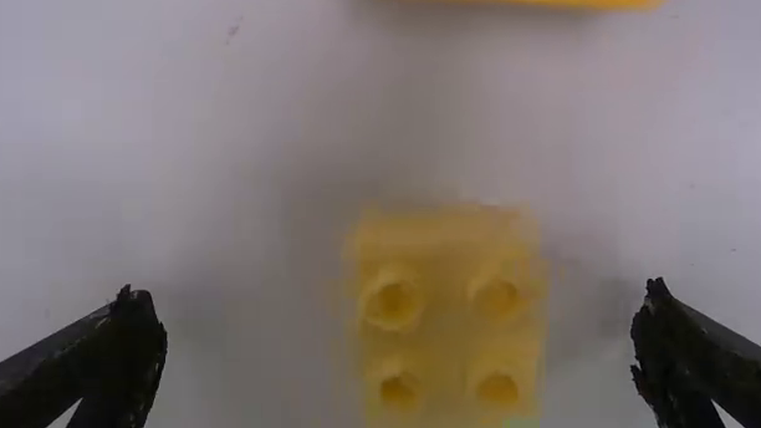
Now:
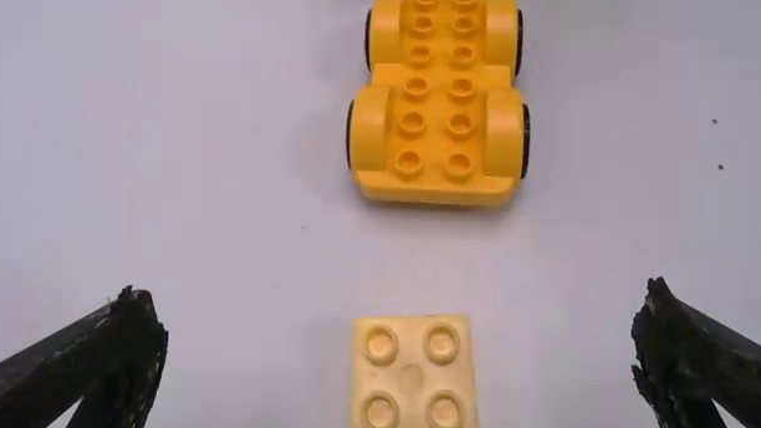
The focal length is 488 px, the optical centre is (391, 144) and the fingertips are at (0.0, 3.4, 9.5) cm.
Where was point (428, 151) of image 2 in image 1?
out of view
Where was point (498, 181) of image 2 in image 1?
out of view
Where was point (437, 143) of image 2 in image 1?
out of view
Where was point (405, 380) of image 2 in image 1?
[438, 341]
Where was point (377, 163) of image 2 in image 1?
out of view
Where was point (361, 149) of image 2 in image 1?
out of view
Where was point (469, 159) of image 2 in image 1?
out of view
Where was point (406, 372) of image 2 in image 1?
[439, 332]
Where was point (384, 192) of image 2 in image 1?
out of view
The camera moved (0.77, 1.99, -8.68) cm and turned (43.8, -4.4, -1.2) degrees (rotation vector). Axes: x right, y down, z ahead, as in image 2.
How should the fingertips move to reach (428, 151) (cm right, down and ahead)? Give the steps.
In image 1: out of view, so can't triangulate
Estimated depth ≈ 15.9 cm
Right of the camera = (x - centre x) · depth / focal length = (428 - 391) · 15.9 / 488 = 1.2 cm
Down from the camera = (y - centre y) · depth / focal length = (151 - 144) · 15.9 / 488 = 0.2 cm
Offset = (right, down, depth) - fingertips = (1.2, 0.2, 15.9) - (0.0, 3.4, 9.5) = (1.2, -3.2, 6.4) cm
Between the fingers? no
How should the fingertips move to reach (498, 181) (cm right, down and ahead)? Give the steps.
In image 1: out of view, so can't triangulate
Estimated depth ≈ 15.2 cm
Right of the camera = (x - centre x) · depth / focal length = (498 - 391) · 15.2 / 488 = 3.3 cm
Down from the camera = (y - centre y) · depth / focal length = (181 - 144) · 15.2 / 488 = 1.2 cm
Offset = (right, down, depth) - fingertips = (3.3, 1.2, 15.2) - (0.0, 3.4, 9.5) = (3.3, -2.2, 5.7) cm
Between the fingers? no
